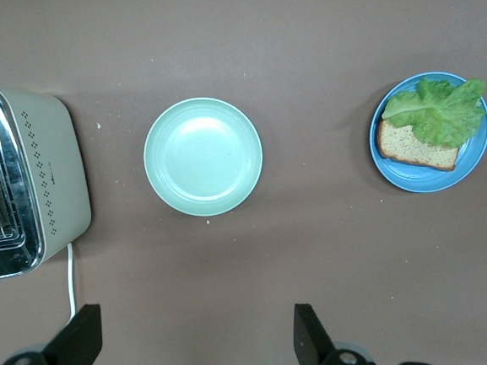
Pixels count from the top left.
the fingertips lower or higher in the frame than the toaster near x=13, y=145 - lower
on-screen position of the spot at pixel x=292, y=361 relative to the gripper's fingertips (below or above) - below
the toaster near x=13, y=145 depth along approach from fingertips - 23 cm
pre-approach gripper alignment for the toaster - left: 24 cm, up: 9 cm
